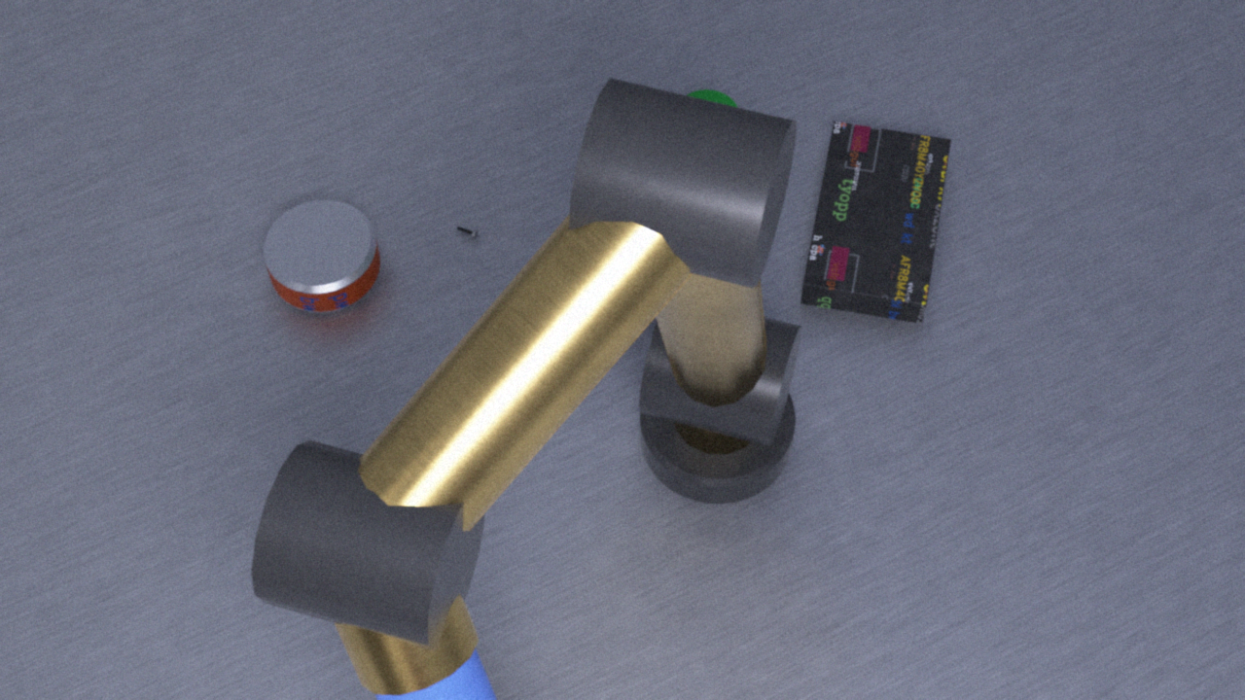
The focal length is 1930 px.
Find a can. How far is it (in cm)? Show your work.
Location: (322, 256)
Edge pixels: (268, 269), (376, 242)
Size in the image = √((376 - 268)² + (269 - 242)²) = 111 px
Actual size ≈ 8.3 cm
Depth = focal length · actual size / size in the image = 1930 · 8.3 / 111 = 144.3 cm
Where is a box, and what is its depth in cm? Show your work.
Location: (876, 223)
Edge pixels: (817, 212), (936, 231)
Size in the image = √((936 - 817)² + (231 - 212)²) = 121 px
Actual size ≈ 9.1 cm
Depth = focal length · actual size / size in the image = 1930 · 9.1 / 121 = 145.1 cm
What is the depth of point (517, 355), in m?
0.924
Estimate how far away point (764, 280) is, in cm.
147.1
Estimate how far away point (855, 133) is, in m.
1.507
